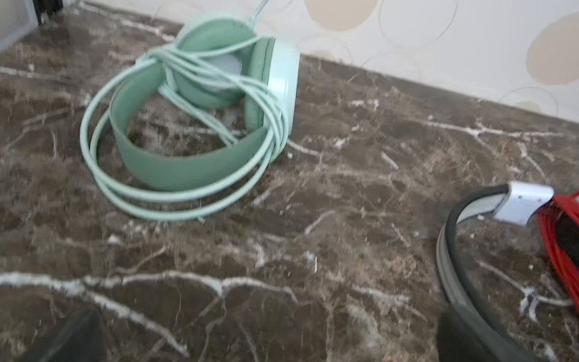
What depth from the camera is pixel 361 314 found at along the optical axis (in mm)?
285

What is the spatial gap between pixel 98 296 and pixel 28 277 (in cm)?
5.1

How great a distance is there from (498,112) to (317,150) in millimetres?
324

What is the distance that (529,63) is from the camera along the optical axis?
520 mm

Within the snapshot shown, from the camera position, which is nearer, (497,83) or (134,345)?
(134,345)

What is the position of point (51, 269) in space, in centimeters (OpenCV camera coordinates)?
(-17.1, 5.8, 24.6)

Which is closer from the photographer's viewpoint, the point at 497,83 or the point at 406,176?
the point at 406,176

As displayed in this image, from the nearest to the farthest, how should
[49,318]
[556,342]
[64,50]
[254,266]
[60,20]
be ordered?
1. [49,318]
2. [254,266]
3. [556,342]
4. [64,50]
5. [60,20]

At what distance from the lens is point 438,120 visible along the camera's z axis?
19.04 inches

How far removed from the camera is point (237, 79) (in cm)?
30.6

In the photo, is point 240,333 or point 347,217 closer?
point 240,333

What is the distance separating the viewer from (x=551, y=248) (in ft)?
1.127

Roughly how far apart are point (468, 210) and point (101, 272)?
1.048 ft

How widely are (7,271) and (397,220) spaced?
0.323 m

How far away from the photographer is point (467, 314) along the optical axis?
0.093 m

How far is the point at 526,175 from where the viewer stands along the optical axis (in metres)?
0.448

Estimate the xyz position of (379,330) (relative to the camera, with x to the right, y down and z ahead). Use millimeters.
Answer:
(65, 102, 280)

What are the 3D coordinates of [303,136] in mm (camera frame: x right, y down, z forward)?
(14, -50, 400)

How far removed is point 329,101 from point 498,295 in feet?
0.860

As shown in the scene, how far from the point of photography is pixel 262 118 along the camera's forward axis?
12.37 inches

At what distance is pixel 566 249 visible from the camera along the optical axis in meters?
0.330

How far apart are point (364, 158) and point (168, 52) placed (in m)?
0.238

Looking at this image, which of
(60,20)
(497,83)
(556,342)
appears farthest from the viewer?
(497,83)
